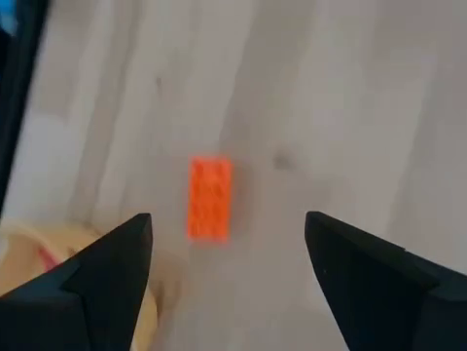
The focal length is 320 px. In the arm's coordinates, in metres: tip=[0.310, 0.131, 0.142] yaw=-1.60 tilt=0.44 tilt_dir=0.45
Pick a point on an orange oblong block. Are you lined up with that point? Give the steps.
Orange oblong block: pixel (210, 169)
Going straight down, the gripper lands at: (253, 204)
Offset right in the picture ~ -0.031 m
Offset up in the picture ~ 0.027 m
Picture right, in the arm's axes = (cos(yaw), sin(yaw)) = (cos(-1.60), sin(-1.60)) = (-0.029, -1.000)
Picture up, in the arm's axes = (-sin(yaw), cos(yaw)) = (1.000, -0.029)
Move = offset right * picture right + offset up * picture up = -0.031 * (-0.029, -1.000) + 0.027 * (1.000, -0.029) = (0.028, 0.030) m
Goal = tip + move = (0.310, 0.131) + (0.028, 0.030) = (0.338, 0.161) m
Length of the move = sqrt(0.028**2 + 0.030**2) = 0.041 m
Lined up (within 0.02 m)? 0.041 >= 0.02, so no
